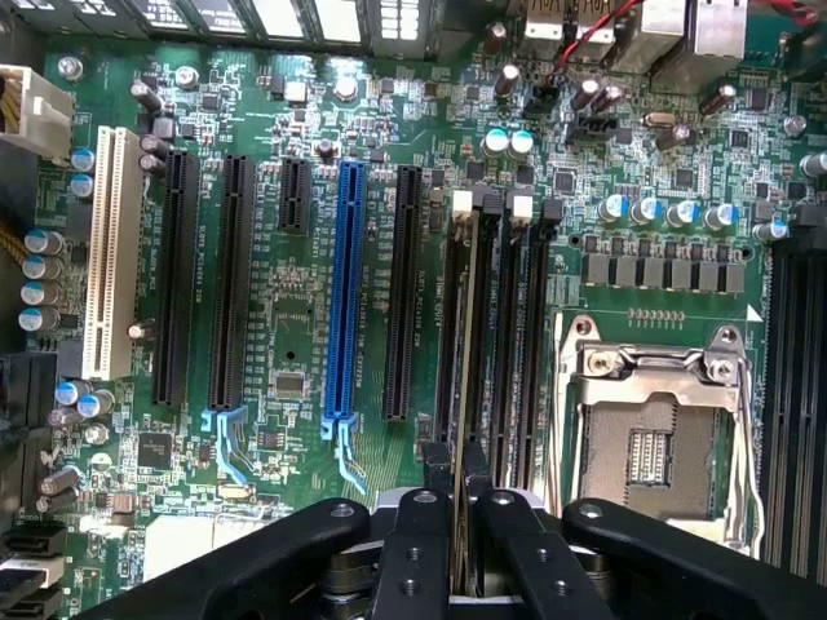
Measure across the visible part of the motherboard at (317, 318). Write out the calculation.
Actual span ≈ 27.0 cm
Edge pixels: (26, 328), (769, 304)
Apparent span = sqrt((769 - 26)^2 + (328 - 304)^2) = 743 px
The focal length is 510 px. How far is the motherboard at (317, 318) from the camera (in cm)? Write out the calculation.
Depth = focal length * actual span / apparent span = 510 * 27.0 / 743 = 18.5 cm
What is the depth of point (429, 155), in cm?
18.8
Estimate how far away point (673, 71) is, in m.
0.177
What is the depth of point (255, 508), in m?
0.185
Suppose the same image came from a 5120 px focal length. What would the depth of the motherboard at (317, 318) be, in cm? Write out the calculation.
Depth = focal length * actual span / apparent span = 5120 * 27.0 / 743 = 186.1 cm
